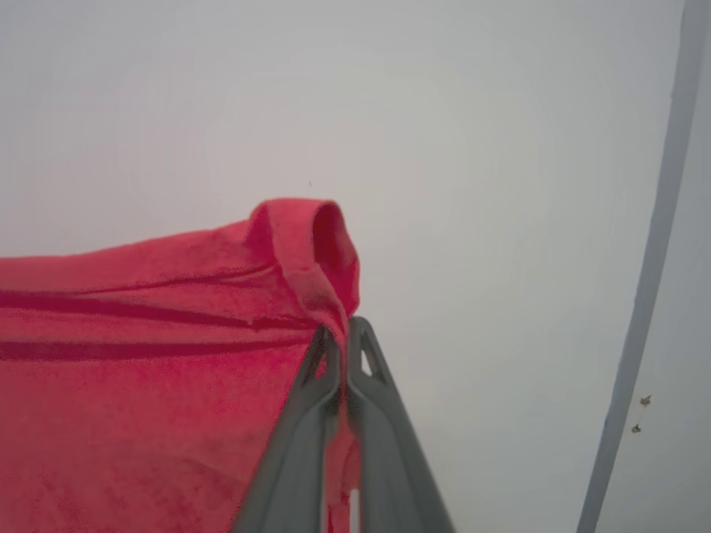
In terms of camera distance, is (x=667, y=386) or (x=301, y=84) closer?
(x=301, y=84)

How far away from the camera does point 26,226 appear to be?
268 mm

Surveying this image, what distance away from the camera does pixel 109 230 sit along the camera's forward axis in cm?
27.4

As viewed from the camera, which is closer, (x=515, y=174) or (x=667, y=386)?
(x=515, y=174)

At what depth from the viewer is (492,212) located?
27.4cm

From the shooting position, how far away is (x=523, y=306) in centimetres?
29.8

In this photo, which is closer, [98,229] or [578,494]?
[98,229]

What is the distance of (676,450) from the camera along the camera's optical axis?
404 millimetres

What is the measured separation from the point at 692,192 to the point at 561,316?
15.4 cm

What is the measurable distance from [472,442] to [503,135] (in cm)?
26.8

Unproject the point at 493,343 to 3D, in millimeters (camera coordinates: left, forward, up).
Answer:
(-113, 308, -64)

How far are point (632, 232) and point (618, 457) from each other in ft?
0.884

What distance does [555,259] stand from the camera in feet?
0.936

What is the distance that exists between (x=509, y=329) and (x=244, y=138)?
25.6 cm

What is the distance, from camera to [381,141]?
26.5 cm

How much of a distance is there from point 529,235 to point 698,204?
0.532ft

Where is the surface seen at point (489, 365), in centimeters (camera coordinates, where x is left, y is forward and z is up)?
(-11.3, 31.5, -8.3)

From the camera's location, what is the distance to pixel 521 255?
28.4 cm

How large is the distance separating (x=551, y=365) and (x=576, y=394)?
4.1 centimetres

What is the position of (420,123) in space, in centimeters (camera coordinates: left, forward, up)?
(-4.7, 27.3, 10.6)

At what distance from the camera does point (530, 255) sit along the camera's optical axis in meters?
0.284
